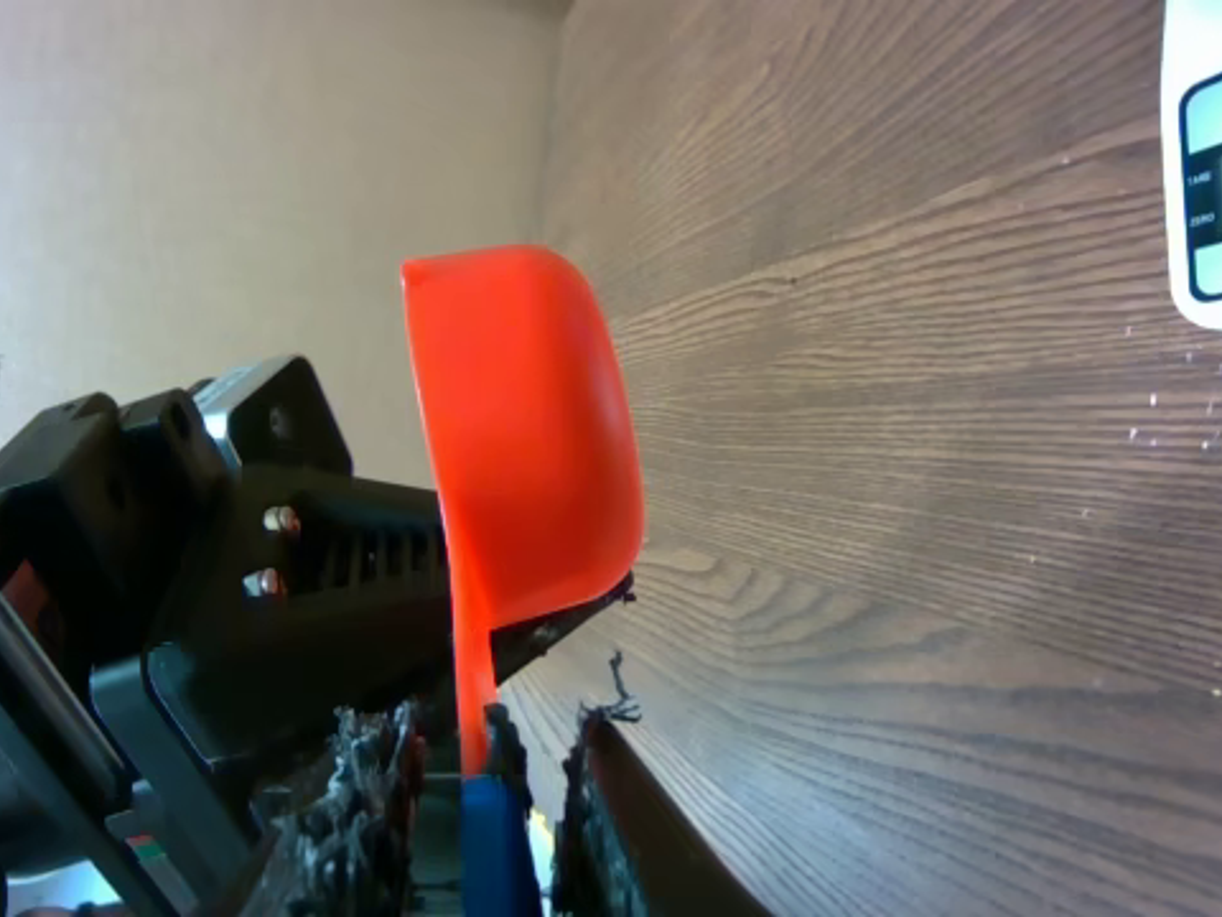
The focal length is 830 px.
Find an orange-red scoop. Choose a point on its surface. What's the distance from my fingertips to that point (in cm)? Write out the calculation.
Where the fingertips would meet: at (498, 759), depth: about 9.5 cm
Orange-red scoop: at (520, 390), depth: about 11.3 cm
Forward = object depth - fingertip depth = 11.3 - 9.5 = 1.8 cm
Right of the fingertips: about 0.3 cm
Down from the fingertips: about -4.4 cm
Total distance = sqrt(forward^2 + right^2 + down^2) = sqrt(1.8^2 + 0.3^2 + (-4.4)^2) = 4.8 cm
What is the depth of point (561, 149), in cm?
86.5
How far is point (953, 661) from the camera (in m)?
0.30
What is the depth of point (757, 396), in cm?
44.2
